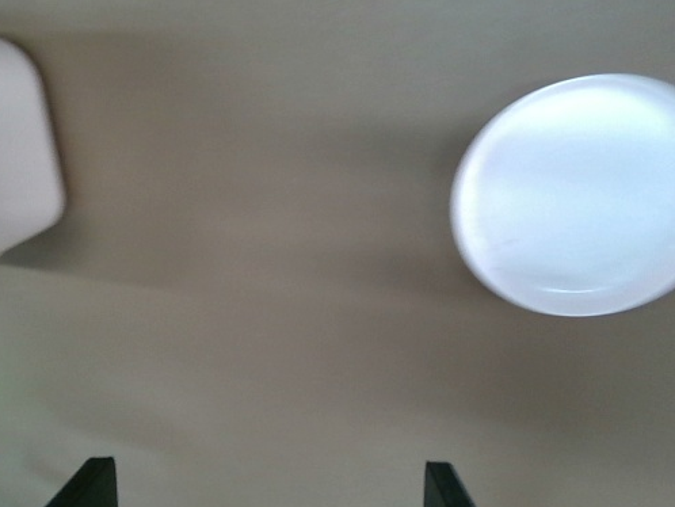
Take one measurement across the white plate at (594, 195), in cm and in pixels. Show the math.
True size ≈ 18.2 cm
Edge pixels: (593, 76), (593, 313)
Size in the image = 313 − 76 = 237 px
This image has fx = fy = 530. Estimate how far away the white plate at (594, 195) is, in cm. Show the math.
Distance = focal length × true size / size in the image = 530 × 18.2 / 237 = 40.7 cm
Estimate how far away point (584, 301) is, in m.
0.425
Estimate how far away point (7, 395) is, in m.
0.750
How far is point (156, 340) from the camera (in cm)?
61.2
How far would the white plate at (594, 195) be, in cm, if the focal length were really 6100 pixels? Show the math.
Distance = focal length × true size / size in the image = 6100 × 18.2 / 237 = 468.4 cm
